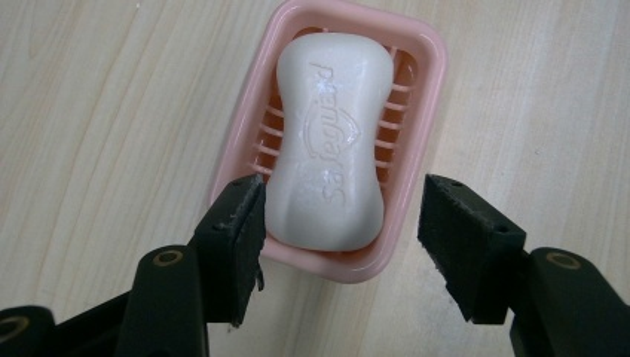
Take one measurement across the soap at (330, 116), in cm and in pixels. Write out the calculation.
Physical size ≈ 8.9 cm
Opposite edges: (321, 251), (337, 33)
Size in pixels = sqrt((337 - 321)^2 + (251 - 33)^2) = 219 px
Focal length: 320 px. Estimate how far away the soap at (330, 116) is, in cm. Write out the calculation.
Depth = focal length * physical size / size in pixels = 320 * 8.9 / 219 = 13.0 cm
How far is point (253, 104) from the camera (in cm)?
14.7
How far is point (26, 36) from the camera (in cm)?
19.0
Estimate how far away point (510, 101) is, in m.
0.169
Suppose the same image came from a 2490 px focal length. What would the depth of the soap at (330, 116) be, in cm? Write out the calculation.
Depth = focal length * physical size / size in pixels = 2490 * 8.9 / 219 = 101.2 cm
